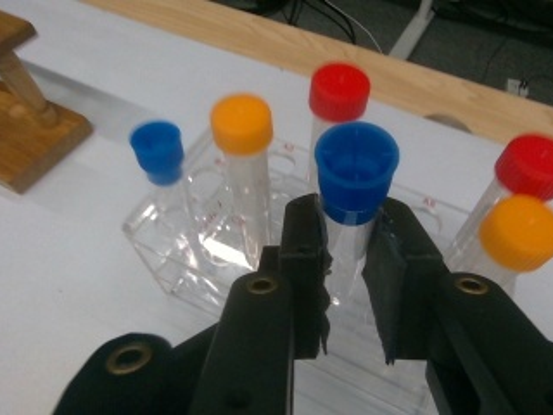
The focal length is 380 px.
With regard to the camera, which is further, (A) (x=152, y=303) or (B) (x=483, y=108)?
(B) (x=483, y=108)

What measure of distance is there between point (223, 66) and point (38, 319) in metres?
0.24

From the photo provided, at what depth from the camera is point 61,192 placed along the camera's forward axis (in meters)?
0.26

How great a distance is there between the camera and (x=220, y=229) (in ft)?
0.73

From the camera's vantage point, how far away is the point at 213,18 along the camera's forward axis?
1.376 ft

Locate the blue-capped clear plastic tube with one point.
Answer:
[353,178]

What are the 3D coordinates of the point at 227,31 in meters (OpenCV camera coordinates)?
(-0.051, -0.187, 0.404)

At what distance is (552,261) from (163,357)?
0.837 ft

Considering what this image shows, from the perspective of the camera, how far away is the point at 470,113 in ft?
1.09

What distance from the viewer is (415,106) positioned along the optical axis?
0.34 m

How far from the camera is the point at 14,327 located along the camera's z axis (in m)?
0.21

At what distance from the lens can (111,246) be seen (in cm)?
23.8

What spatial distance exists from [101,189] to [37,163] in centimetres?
4.4

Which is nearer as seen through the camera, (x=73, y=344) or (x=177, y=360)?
(x=177, y=360)

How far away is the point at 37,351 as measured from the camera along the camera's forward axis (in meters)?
0.20

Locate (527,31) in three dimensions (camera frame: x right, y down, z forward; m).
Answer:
(1.052, -0.735, 1.477)

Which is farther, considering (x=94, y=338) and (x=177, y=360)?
(x=94, y=338)

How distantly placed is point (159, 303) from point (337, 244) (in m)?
0.16
